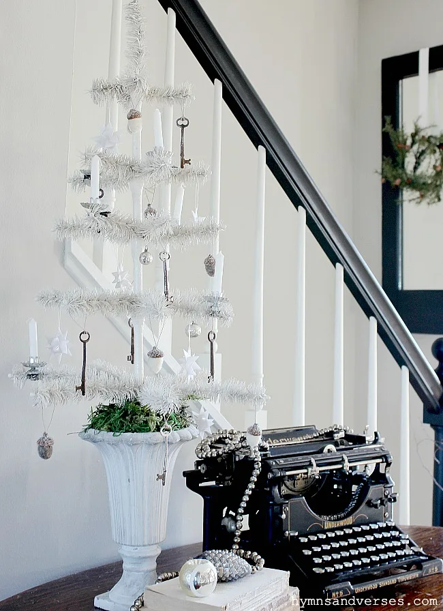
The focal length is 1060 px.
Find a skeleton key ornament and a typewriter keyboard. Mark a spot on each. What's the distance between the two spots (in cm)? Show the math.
Skeleton key ornament: at (165, 438), depth: about 140.5 cm
Typewriter keyboard: at (355, 554), depth: about 154.2 cm
Gap across the image: about 32.5 cm
Depth gap = 154.2 - 140.5 = 13.7 cm
Total distance = sqrt(gap across the image^2 + depth gap^2) = sqrt(32.5^2 + 13.7^2) = 35.3 cm
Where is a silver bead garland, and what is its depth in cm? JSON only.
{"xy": [235, 550], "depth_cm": 147.5}
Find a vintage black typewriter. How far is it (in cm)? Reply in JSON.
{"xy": [312, 510], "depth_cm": 160.7}
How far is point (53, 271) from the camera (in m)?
1.63
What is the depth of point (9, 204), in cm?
158.3
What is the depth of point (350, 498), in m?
1.66
